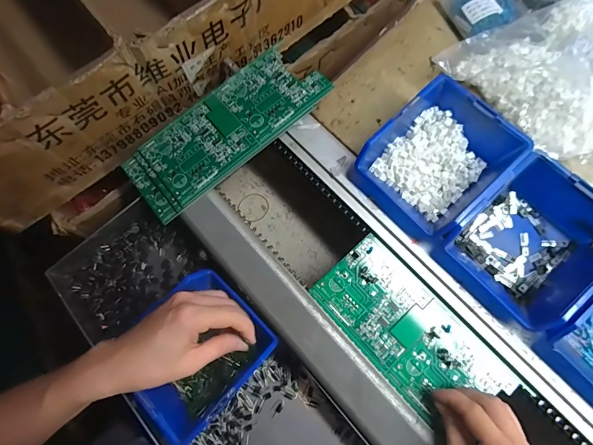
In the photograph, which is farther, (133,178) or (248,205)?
(248,205)

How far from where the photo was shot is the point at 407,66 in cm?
43.0

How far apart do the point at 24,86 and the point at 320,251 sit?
1.274 ft

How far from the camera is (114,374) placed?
0.26 metres

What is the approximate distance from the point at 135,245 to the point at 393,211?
0.31 m

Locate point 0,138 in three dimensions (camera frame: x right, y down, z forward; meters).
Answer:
(-0.274, -0.077, 0.319)

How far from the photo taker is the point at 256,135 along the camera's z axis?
38.9cm

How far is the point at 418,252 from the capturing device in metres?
0.37

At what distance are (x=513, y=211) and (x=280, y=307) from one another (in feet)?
0.90

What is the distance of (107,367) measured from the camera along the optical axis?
26.5 centimetres

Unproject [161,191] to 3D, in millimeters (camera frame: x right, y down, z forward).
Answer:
(-150, -35, 385)

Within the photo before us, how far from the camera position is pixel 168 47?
359mm

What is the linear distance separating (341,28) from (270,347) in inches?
17.96

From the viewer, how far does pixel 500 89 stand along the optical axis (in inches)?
15.68

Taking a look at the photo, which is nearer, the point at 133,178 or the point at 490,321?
the point at 490,321

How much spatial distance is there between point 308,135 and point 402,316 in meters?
0.23

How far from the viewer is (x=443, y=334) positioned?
353mm

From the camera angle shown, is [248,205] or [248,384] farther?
[248,205]

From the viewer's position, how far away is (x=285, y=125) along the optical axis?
0.40 meters

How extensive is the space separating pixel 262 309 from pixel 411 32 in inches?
15.20

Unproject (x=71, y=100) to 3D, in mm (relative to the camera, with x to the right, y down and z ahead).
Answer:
(-220, -119, 337)
